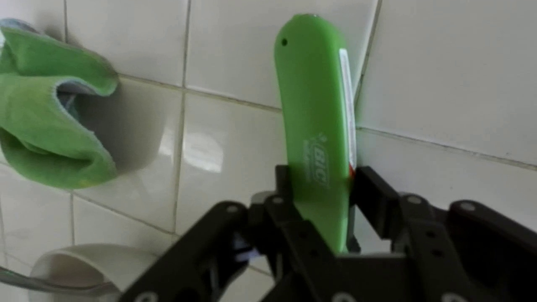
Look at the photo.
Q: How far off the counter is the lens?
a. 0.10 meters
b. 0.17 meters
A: b
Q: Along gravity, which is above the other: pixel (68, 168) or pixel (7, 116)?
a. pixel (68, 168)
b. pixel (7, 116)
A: b
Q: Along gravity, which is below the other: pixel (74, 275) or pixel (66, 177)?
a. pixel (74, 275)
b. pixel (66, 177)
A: b
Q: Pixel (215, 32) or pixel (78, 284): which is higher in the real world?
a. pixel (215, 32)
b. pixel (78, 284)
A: b
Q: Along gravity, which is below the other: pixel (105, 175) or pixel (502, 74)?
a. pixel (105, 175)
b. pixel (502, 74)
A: b
